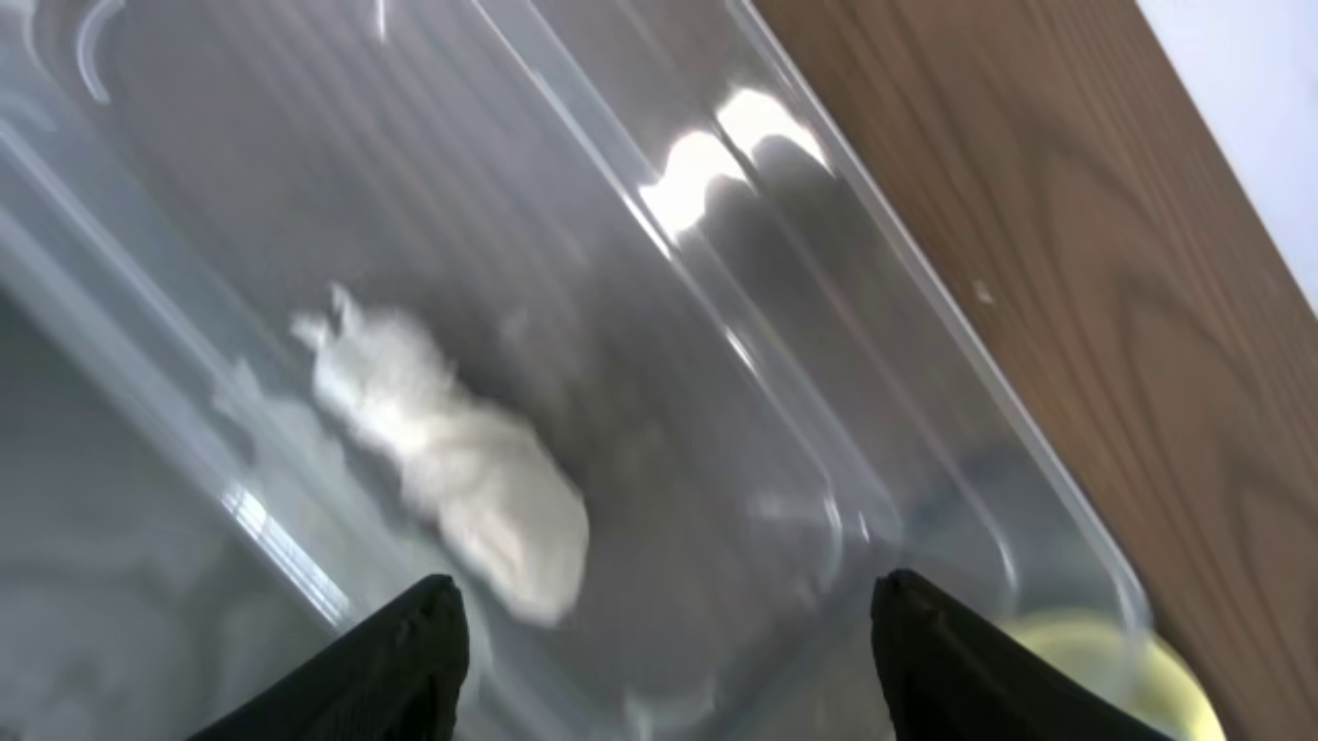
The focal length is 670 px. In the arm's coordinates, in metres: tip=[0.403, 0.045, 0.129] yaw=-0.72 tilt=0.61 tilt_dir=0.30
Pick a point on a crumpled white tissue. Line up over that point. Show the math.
Crumpled white tissue: at (464, 464)
Where the gripper would land: (544, 509)
Error right in the picture ~ -0.022 m
Error up in the picture ~ 0.013 m
Picture right, in the arm's axes = (cos(yaw), sin(yaw)) = (cos(-0.72), sin(-0.72)) = (0.752, -0.659)
Picture up, in the arm's axes = (-sin(yaw), cos(yaw)) = (0.659, 0.752)
Move = error right * picture right + error up * picture up = -0.022 * (0.752, -0.659) + 0.013 * (0.659, 0.752) = (-0.008, 0.024) m
New position = tip + move = (0.403, 0.045) + (-0.008, 0.024) = (0.395, 0.069) m
Distance to move = sqrt((-0.008)**2 + 0.024**2) = 0.025 m
Lined up before the move (within 0.02 m)? 0.025 >= 0.02, so no
